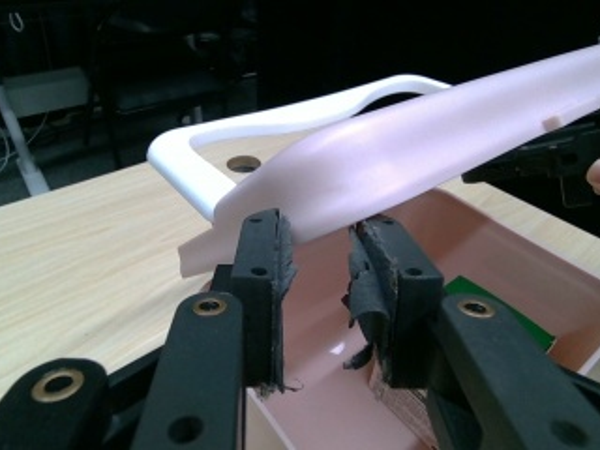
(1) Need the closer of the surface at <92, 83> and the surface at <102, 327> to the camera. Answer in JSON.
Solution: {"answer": "surface at <102, 327>"}
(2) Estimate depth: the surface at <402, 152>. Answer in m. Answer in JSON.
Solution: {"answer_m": 0.105}
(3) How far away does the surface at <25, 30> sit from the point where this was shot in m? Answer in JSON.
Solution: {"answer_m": 1.627}
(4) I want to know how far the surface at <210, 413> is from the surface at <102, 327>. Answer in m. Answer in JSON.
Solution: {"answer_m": 0.352}
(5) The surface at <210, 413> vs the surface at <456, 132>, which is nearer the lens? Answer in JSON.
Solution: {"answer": "surface at <210, 413>"}
